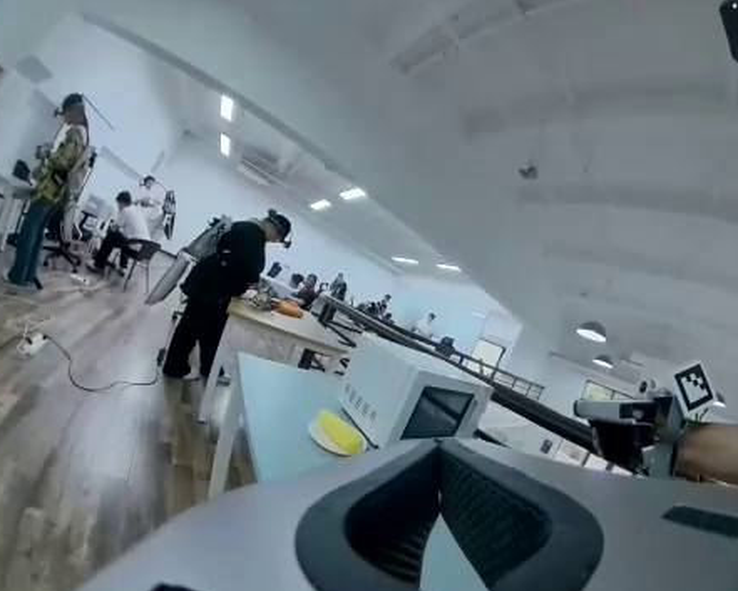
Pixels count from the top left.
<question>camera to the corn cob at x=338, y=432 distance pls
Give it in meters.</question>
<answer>0.57 m.</answer>
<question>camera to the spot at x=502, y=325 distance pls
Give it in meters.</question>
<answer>5.14 m.</answer>
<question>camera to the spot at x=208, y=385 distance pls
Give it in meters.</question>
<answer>1.41 m.</answer>
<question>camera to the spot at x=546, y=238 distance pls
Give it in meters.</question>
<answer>3.80 m.</answer>
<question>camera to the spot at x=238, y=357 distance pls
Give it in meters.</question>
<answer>0.83 m.</answer>
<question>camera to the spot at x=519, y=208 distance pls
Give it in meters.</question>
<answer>3.59 m.</answer>
